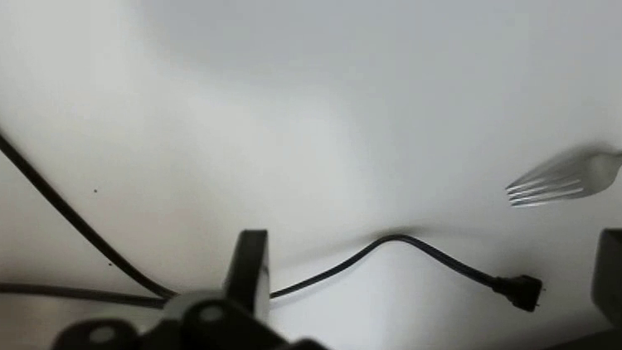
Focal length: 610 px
distance from camera to the spot at pixel x=289, y=290: 46.6 centimeters
closer to viewer the spot at pixel x=358, y=115 vs the spot at pixel x=620, y=328: The spot at pixel x=620, y=328
distance from camera to the fork @ x=589, y=171: 42.6 centimeters
the spot at pixel x=287, y=298 distance from lens: 47.4 centimeters
the spot at pixel x=470, y=300 camera range: 47.3 centimeters
